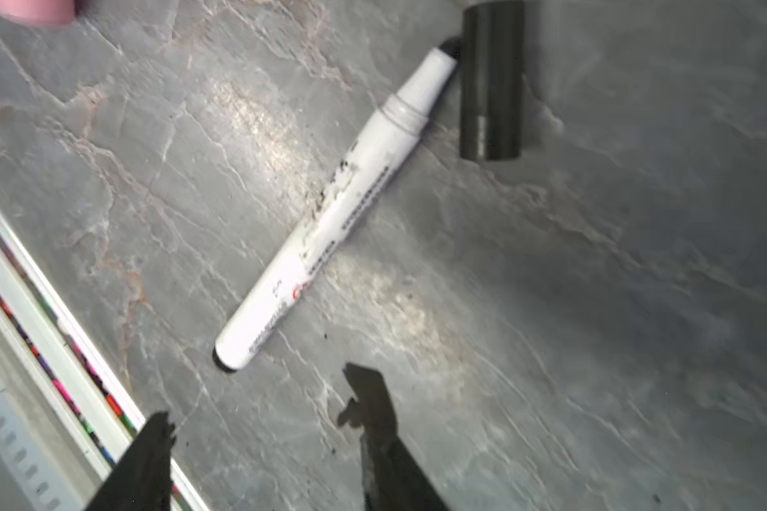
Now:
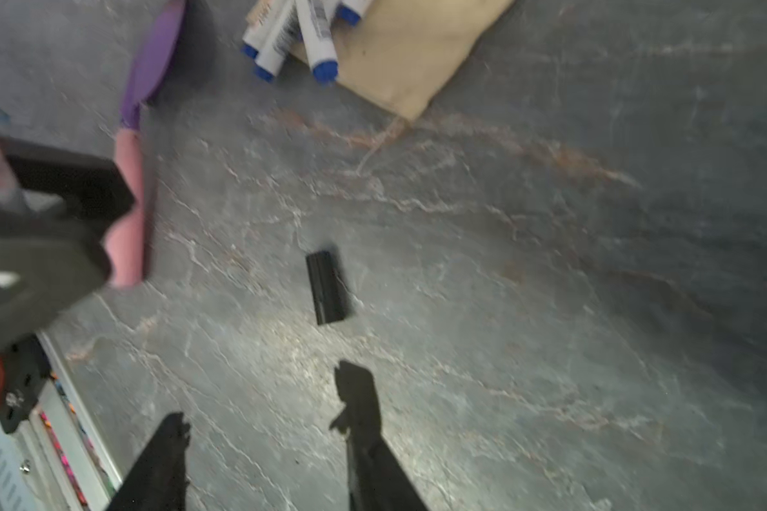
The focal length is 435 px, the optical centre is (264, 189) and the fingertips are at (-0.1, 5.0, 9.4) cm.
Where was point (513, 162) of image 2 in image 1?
out of view
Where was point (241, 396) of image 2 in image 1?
[263, 238]
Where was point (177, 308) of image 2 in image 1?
[145, 77]
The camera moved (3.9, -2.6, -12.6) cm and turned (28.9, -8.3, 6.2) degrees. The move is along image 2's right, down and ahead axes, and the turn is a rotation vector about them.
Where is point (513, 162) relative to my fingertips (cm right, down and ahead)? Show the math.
Match in image 1: out of view, so can't triangulate
Depth ≈ 19.0 cm
Right of the camera = (x - centre x) · depth / focal length = (513 - 264) · 19.0 / 435 = 10.9 cm
Down from the camera = (y - centre y) · depth / focal length = (162 - 189) · 19.0 / 435 = -1.2 cm
From the fingertips = (right, down, depth) - fingertips = (10.9, -1.2, 19.0) - (-0.1, 5.0, 9.4) = (11.0, -6.2, 9.6) cm
Would closing now pinch that exact spot? no
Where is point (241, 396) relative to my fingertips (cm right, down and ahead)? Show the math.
Match in image 1: (263, 238)
Lens distortion: small
Corrected for the turn = (263, 238) rotated by (-28.9, 8.3, -6.2) degrees = (355, 495)
Parallax in x = 355 - 241 = 114 px
Pixels from centre = 355 - 264 = 91 px
Depth = (focal length · move right - pixels from centre · move ahead) / parallax = (435 · 3.9 - 91 · (-12.6)) / 114 = (1696.5 - (-1146.6)) / 114 = 2843.1 / 114 = 24.9 cm
Right of the camera ≈ -1.3 cm
Down from the camera ≈ 11.2 cm
From the fingertips = (right, down, depth) - fingertips = (-1.3, 11.2, 24.9) - (-0.1, 5.0, 9.4) = (-1.2, 6.2, 15.5) cm
Would closing now pinch that exact spot? no
